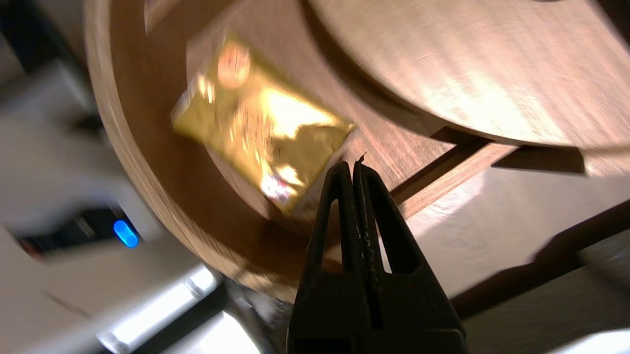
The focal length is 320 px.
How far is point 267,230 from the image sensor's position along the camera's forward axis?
1.003 feet

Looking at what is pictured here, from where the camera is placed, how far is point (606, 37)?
172mm

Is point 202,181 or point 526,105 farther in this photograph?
point 202,181

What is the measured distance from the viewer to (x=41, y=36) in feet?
1.150

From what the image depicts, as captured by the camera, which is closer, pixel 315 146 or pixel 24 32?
pixel 315 146

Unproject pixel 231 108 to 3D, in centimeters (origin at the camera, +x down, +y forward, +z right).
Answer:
(-5.7, 26.4, -7.3)

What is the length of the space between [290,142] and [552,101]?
0.583 ft

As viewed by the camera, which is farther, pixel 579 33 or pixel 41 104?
pixel 41 104

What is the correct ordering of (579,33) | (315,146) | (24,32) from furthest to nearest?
1. (24,32)
2. (315,146)
3. (579,33)

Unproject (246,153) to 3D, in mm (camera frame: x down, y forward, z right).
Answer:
(-19, 264, -60)

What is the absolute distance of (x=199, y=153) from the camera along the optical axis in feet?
1.036

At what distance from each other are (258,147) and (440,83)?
14.6 cm

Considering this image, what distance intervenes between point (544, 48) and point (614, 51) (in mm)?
33

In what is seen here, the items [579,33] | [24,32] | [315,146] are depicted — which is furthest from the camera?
[24,32]

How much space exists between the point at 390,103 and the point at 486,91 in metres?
0.120

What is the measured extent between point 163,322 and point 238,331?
0.081m

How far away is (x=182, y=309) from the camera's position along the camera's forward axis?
1.059 feet

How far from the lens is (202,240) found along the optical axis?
23.6cm

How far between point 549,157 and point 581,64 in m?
0.057

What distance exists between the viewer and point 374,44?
21.1cm

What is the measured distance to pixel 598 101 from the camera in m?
0.175

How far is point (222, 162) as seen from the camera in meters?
0.338

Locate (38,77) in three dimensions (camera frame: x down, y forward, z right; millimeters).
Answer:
(-108, 343, -309)
